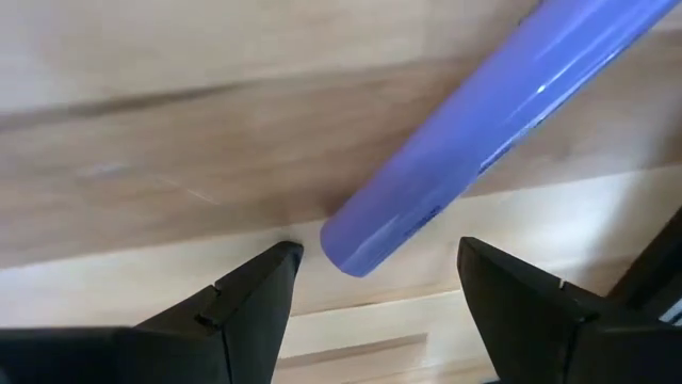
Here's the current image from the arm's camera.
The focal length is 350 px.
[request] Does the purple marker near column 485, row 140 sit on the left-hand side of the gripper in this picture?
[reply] No
